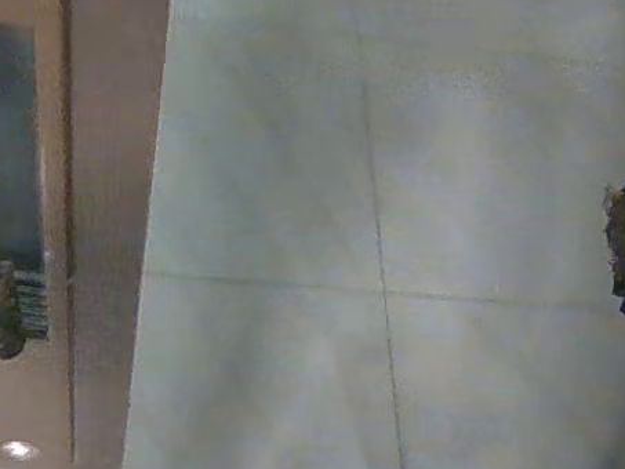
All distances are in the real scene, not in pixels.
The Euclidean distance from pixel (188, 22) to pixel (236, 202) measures 0.4 m.
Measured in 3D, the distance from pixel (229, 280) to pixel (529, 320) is 0.5 m.
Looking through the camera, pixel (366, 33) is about 1.7 m away.
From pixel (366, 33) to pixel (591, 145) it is 0.4 m.
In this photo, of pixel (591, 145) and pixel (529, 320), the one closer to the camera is pixel (529, 320).
